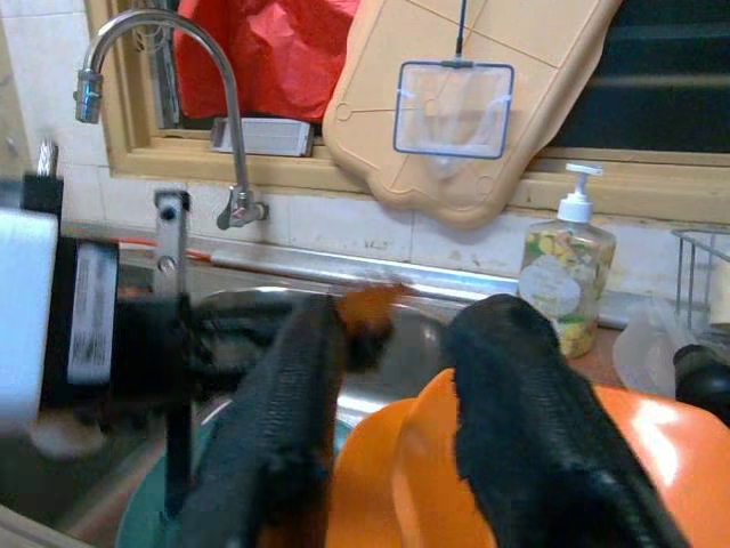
**Question:** distance camera the spot at pixel (586, 45)
Measure in inches. Round it.
**Answer:** 20 inches

**Question:** Figure out the depth difference between the spot at pixel (245, 291) and the closer spot at pixel (720, 467)
Measure in inches. Round it.
**Answer:** 14 inches

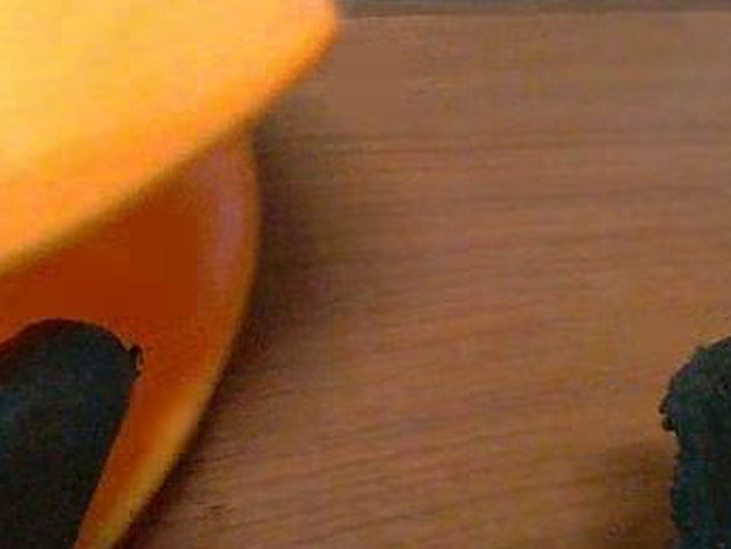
**Question:** distance camera the spot at pixel (468, 428)
Measure in inches. Round it.
**Answer:** 5 inches

